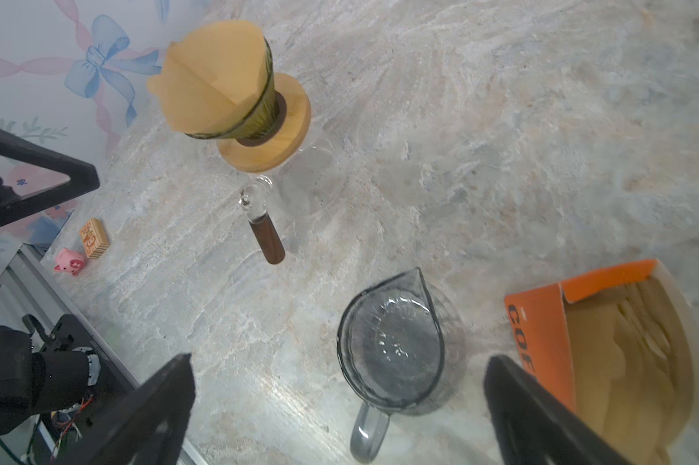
which one's farther from the fingertips, the dripper @ 260,113 or the brown paper coffee filter @ 214,75?
Answer:
The brown paper coffee filter.
Answer right or left: which side of the wooden collar @ 278,137 is the gripper on in the image?
Answer:
Right.
Tell me if the dripper @ 260,113 is up or down from the wooden handle @ 268,242 in this photo.
Answer:
Up.
State whether the wooden handle @ 268,242 appears to the left or right of the gripper in the photo.
Answer:
Left.
Judging by the image, which way, down or up, should the wooden handle @ 268,242 go to reach the wooden collar @ 278,137?
Answer:
Up.
